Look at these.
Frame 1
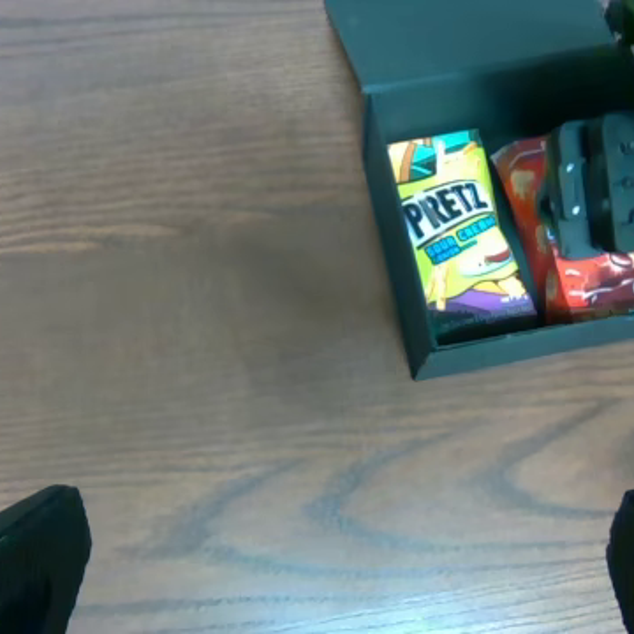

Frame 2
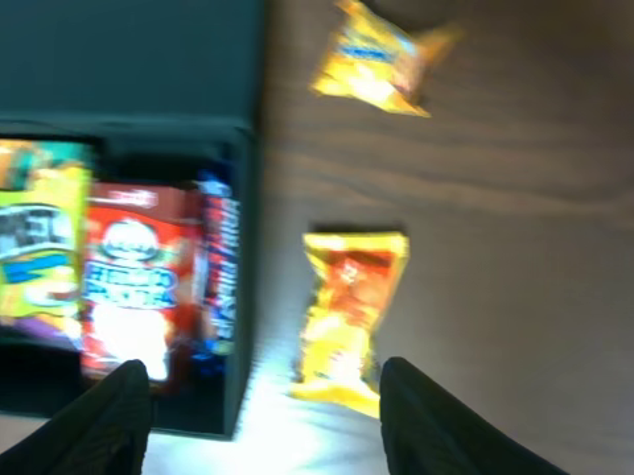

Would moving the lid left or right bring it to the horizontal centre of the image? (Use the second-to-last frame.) left
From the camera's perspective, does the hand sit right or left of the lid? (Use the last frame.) right
